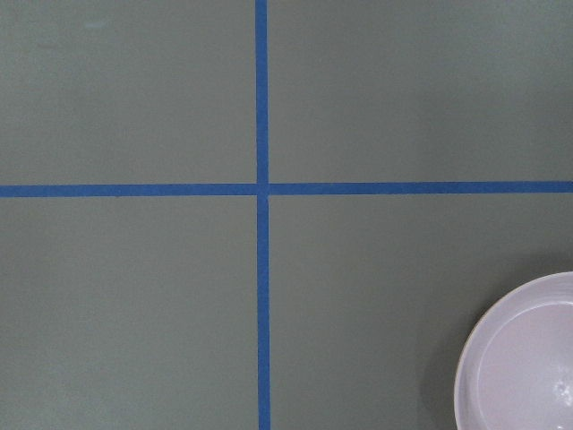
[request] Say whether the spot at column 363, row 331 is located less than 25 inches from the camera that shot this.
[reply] yes
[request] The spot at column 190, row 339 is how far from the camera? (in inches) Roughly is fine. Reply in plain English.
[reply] The spot at column 190, row 339 has a depth from the camera of 14 inches.
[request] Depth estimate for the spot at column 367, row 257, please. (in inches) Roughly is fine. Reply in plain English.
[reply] Seen from the camera, the spot at column 367, row 257 lies at a depth of 14 inches.
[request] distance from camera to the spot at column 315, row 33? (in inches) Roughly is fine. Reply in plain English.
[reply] The spot at column 315, row 33 lies at roughly 14 inches from the camera.
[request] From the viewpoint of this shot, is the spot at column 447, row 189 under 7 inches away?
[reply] no
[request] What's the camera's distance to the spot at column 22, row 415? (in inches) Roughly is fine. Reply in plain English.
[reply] Seen from the camera, the spot at column 22, row 415 lies at a depth of 14 inches.
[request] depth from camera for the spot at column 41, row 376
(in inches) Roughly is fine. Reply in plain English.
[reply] The camera sees the spot at column 41, row 376 at a depth of 14 inches.
